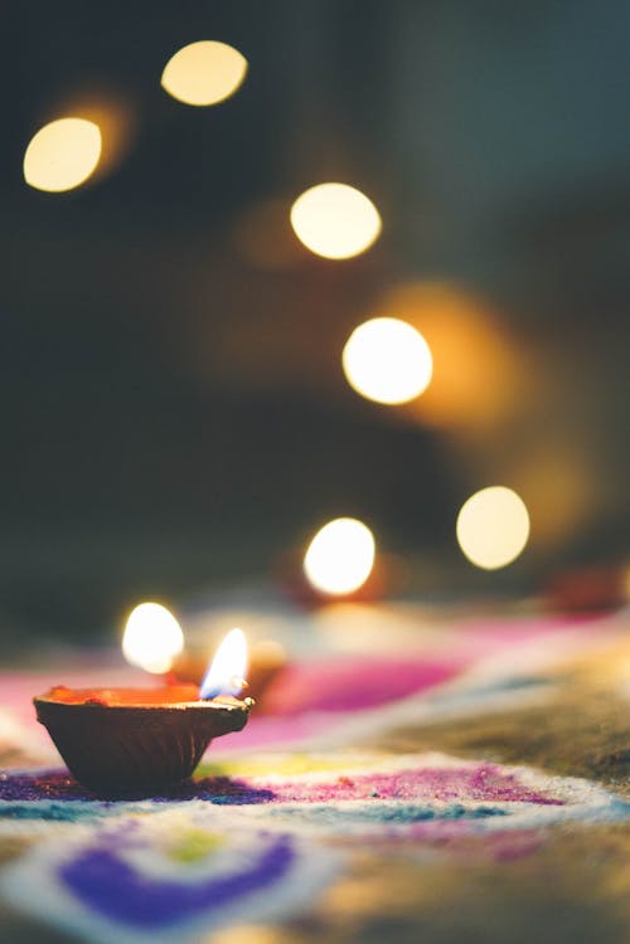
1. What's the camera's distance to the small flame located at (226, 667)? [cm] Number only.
51.2
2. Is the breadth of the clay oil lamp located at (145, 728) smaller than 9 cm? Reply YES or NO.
YES
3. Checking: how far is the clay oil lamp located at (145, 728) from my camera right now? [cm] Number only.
48.6
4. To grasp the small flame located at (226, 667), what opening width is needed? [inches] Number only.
0.4
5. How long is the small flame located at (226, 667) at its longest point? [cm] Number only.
2.5
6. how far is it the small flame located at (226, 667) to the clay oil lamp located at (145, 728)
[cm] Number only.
3.8
